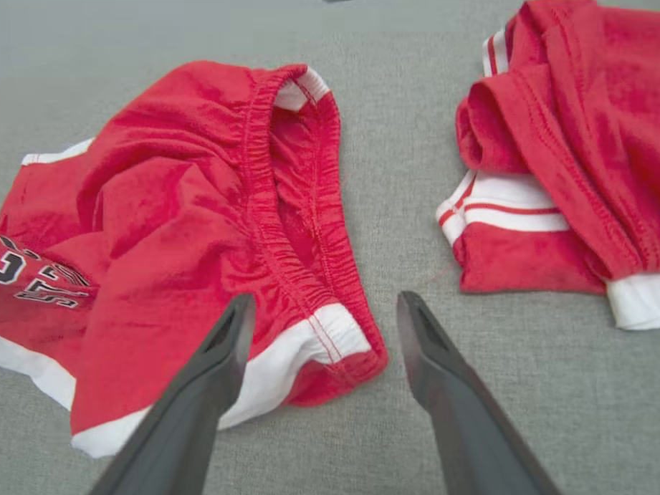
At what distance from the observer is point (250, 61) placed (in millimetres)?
308

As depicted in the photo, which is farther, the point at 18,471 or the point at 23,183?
the point at 23,183

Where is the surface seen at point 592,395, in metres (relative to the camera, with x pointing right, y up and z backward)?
(0.103, -0.058, -0.135)

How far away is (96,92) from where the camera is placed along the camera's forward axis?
0.34 meters

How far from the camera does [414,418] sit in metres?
0.14

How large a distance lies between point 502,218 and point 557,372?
0.226 feet

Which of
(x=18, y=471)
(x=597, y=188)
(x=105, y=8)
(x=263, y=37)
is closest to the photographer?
(x=597, y=188)

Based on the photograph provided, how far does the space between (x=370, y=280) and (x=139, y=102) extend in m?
0.17

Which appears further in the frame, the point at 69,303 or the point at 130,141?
the point at 130,141

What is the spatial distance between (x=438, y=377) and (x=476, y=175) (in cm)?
13.9

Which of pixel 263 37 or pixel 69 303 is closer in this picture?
pixel 69 303

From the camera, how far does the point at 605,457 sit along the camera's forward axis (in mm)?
125

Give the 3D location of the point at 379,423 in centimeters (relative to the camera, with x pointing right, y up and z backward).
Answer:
(2.1, -7.5, -14.6)

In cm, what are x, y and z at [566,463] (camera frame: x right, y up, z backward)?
(8.9, -8.1, -12.7)

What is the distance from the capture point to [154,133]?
20.1 cm

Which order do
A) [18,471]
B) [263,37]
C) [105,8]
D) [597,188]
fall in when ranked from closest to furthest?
[597,188] < [18,471] < [263,37] < [105,8]

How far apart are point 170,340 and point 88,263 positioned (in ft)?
0.24

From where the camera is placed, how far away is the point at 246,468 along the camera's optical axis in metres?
0.15

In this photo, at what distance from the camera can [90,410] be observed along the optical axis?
141 mm

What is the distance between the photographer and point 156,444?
0.06 metres

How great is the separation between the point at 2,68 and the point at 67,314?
3.027 ft

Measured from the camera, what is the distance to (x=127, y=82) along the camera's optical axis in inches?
13.43

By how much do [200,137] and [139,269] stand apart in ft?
0.28
